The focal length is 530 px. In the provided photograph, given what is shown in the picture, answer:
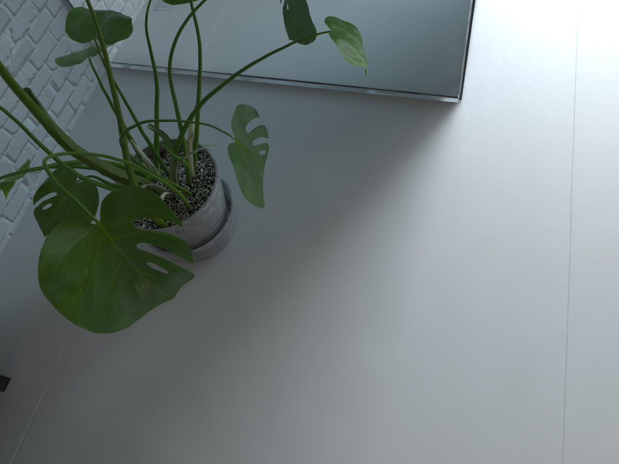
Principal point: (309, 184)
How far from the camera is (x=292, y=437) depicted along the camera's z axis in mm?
1370

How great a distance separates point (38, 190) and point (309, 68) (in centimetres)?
96

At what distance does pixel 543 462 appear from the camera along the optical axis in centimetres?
126

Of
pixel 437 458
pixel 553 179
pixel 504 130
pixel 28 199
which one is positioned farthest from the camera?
pixel 28 199

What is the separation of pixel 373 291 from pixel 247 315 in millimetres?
373

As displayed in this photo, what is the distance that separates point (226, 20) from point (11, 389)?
51.3 inches

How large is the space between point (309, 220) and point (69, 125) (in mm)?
1028

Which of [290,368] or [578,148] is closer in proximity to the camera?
[290,368]

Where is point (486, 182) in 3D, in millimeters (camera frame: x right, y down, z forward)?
(547, -7, 1652)

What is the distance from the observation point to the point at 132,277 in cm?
86

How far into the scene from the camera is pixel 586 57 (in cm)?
183

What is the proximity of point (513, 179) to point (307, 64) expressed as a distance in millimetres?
783

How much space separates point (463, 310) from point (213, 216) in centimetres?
74

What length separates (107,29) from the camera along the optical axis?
1259 mm

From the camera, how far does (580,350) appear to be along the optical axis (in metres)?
1.37

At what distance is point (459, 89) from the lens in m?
1.85

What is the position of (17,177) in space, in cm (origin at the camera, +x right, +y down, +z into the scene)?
(-72, -2, 132)

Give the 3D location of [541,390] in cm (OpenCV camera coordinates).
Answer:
(58, 52, 134)

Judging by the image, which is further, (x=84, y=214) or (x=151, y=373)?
(x=151, y=373)

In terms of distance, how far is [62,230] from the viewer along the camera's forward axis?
0.81 meters

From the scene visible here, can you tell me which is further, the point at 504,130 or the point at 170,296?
the point at 504,130

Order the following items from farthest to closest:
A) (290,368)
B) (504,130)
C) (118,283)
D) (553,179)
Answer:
(504,130)
(553,179)
(290,368)
(118,283)

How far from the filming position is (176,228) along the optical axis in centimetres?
142
